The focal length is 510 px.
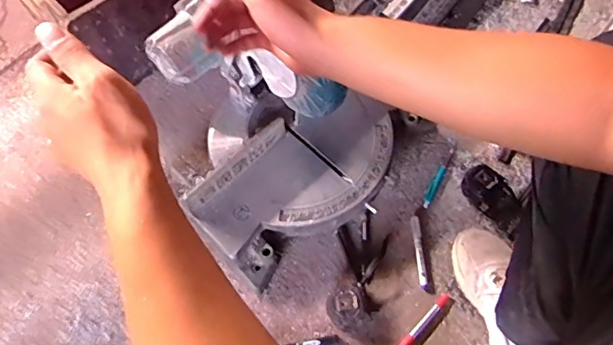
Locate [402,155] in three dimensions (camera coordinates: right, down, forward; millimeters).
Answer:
(184, -33, 982)

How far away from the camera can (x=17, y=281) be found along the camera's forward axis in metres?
0.886

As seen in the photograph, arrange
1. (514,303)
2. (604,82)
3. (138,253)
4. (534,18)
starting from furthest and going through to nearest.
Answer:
(534,18) > (514,303) > (604,82) > (138,253)

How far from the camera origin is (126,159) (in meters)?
0.346

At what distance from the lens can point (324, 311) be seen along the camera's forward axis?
2.853ft

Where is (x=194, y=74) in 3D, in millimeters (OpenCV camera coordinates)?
(-182, -160, 835)

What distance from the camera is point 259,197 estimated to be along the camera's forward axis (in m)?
0.860

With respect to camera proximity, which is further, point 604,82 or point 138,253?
point 604,82

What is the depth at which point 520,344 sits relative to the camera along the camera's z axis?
0.744m

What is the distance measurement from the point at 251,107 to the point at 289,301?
348 mm

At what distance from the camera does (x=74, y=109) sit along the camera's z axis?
0.354m

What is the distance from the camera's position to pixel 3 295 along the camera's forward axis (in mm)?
877

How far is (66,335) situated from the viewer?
0.845 metres

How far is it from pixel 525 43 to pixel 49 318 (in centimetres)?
83.0

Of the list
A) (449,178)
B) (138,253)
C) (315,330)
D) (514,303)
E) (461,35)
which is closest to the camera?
(138,253)

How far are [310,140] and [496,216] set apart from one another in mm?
369

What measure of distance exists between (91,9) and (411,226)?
67.4 centimetres

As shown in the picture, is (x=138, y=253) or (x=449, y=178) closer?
(x=138, y=253)

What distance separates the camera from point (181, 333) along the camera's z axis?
294 mm

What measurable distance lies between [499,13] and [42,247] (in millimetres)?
1056

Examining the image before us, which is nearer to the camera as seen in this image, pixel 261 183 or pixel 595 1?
pixel 261 183

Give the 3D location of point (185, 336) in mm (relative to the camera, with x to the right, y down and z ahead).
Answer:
(-70, 94, 293)

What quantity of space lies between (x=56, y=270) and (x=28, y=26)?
59.4 cm
